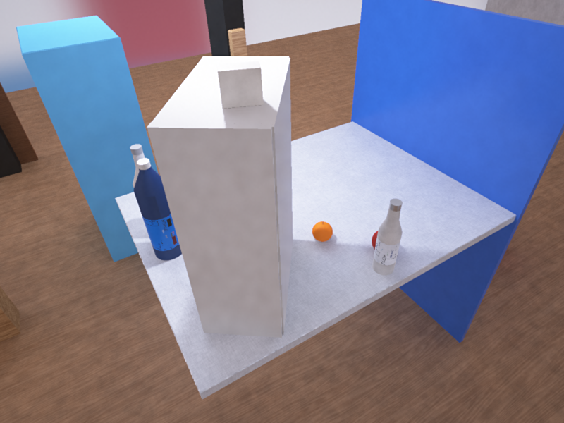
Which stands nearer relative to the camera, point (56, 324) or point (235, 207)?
point (235, 207)

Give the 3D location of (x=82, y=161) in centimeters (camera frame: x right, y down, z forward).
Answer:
(-91.1, -22.7, 173.5)

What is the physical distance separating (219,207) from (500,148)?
0.973 metres

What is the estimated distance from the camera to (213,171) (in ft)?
2.027

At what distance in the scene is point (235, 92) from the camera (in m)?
0.609

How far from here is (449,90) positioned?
1277 mm

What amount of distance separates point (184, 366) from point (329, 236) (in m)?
0.953

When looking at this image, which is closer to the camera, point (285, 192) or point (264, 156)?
point (264, 156)

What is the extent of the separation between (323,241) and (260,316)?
14.17 inches

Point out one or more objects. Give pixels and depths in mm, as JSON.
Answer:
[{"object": "bottle", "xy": [388, 240], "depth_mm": 962}]

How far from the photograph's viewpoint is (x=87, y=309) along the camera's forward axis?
187.0 cm

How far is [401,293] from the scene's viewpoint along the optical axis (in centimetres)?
189.1

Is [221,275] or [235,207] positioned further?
[221,275]

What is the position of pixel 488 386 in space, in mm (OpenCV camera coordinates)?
(829, 702, 1519)

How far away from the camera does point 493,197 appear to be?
1.275 meters

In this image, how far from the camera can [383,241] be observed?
3.196 ft

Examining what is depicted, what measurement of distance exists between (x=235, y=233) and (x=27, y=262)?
198.7 centimetres

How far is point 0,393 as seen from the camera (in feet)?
5.103
